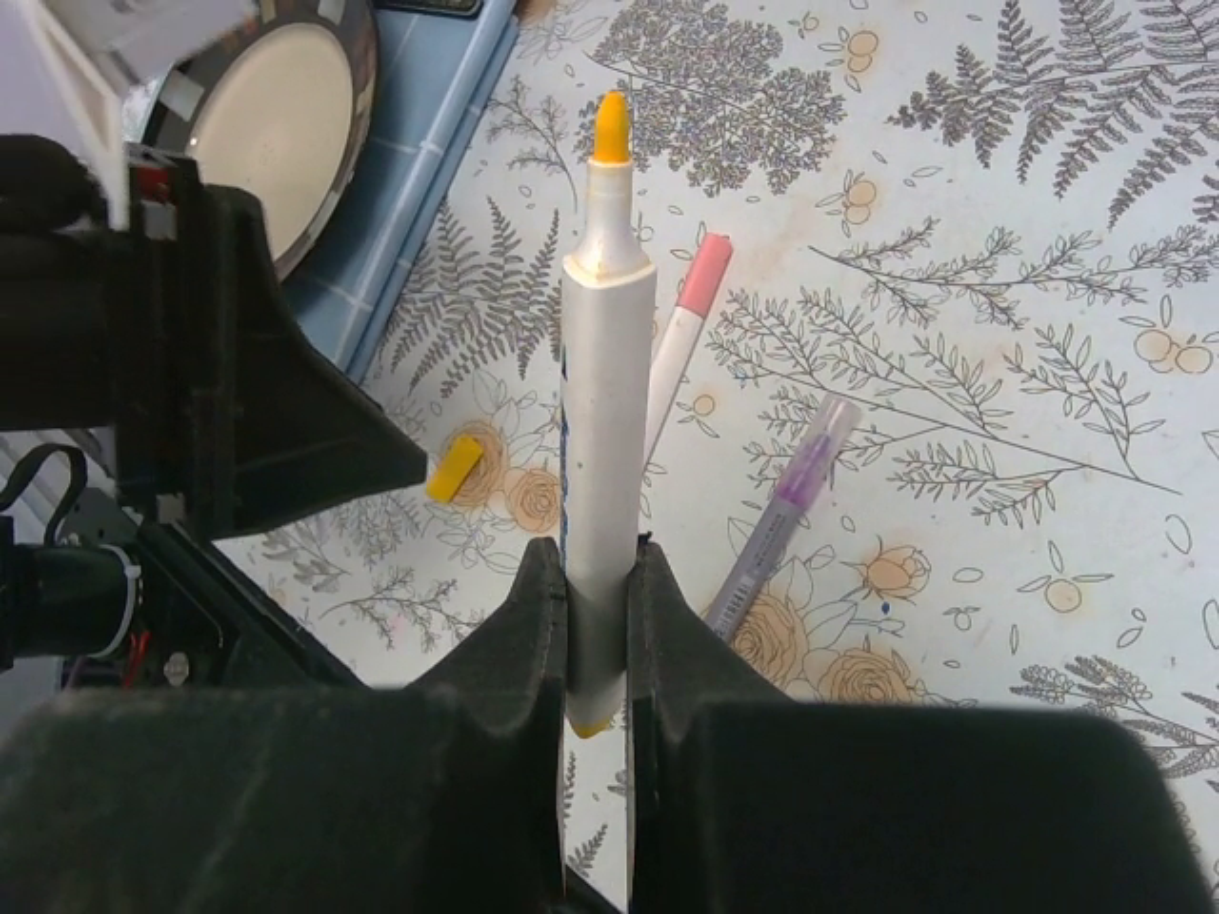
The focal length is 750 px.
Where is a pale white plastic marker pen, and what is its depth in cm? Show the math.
Location: (604, 343)
Edge pixels: (564, 415), (646, 415)
Span in pixels = 646 - 564 = 82 px
Actual span ~ 1.1 cm
Depth = focal length * actual span / span in pixels = 750 * 1.1 / 82 = 10.1 cm
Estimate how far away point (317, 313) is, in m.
0.395
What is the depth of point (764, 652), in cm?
25.6
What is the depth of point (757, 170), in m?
0.288
